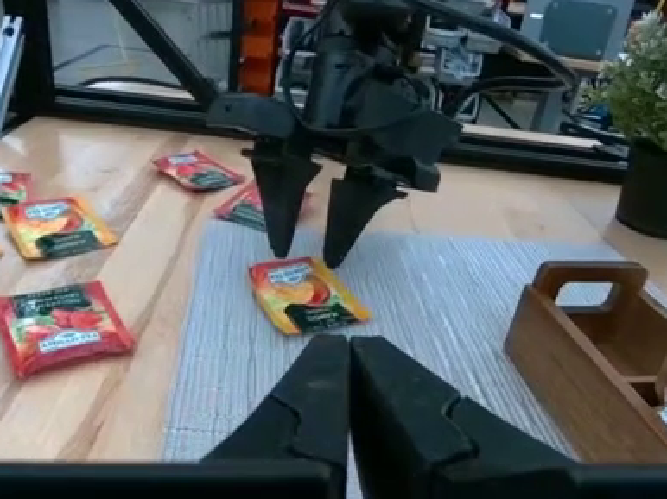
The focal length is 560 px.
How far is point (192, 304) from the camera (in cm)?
36.2
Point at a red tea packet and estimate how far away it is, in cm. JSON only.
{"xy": [59, 325], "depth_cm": 32.1}
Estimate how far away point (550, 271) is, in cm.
33.0
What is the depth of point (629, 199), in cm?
53.6
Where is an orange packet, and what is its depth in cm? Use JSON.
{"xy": [56, 228], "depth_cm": 41.6}
